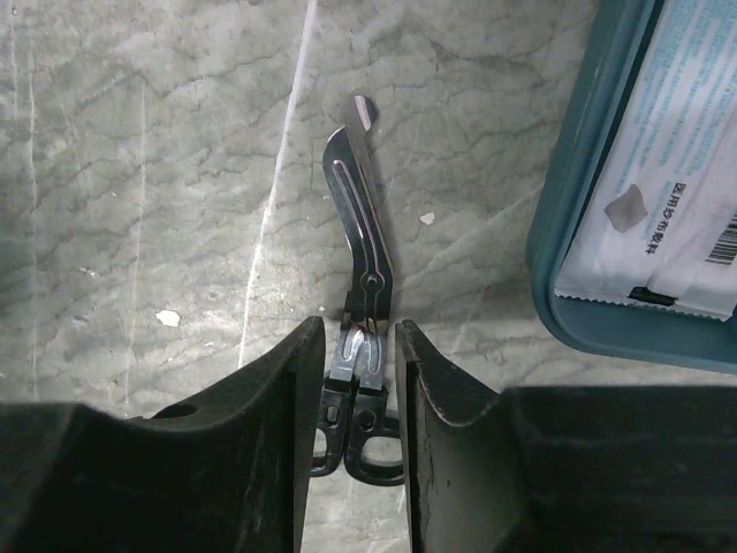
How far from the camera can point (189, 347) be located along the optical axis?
6.51 inches

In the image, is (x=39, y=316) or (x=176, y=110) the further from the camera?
(x=39, y=316)

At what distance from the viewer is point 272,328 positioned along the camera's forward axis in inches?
6.33

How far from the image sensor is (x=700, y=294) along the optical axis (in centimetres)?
14.4

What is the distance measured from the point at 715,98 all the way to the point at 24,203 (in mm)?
208

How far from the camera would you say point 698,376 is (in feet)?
0.54

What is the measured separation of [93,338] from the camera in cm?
16.5

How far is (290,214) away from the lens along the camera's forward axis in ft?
0.47

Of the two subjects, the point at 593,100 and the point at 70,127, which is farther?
the point at 70,127

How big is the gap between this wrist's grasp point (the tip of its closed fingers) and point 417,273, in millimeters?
23

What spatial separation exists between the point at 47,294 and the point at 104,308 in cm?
2.0

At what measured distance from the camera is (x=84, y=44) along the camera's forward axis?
0.13 meters

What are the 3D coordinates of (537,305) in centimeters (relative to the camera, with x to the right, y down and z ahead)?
(4.4, 0.9, 12.4)

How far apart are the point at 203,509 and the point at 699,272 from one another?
0.15 metres

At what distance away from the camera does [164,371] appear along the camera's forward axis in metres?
0.17

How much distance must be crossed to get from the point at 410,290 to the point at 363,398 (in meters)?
0.05

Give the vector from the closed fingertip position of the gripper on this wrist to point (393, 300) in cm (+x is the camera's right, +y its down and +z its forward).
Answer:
(0.9, -0.8, 0.5)

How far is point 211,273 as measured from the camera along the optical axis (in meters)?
0.15

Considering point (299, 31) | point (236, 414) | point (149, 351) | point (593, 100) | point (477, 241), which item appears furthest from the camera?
point (149, 351)

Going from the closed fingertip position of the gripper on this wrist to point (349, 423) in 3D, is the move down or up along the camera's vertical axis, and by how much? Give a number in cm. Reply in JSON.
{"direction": "down", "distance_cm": 4.1}

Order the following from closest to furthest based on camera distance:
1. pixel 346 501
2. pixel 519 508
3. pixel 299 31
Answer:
pixel 519 508 < pixel 299 31 < pixel 346 501

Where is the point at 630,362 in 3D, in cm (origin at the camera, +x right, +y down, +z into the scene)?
(9.1, 3.2, 16.2)

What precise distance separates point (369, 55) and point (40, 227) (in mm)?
120

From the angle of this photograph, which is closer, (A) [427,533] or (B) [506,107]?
(A) [427,533]

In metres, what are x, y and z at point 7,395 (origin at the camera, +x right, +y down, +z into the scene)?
(-0.146, 0.048, 0.177)

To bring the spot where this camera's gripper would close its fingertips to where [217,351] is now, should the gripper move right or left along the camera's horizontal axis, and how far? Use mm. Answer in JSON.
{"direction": "left", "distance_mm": 56}

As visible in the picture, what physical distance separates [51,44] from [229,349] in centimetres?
10.7
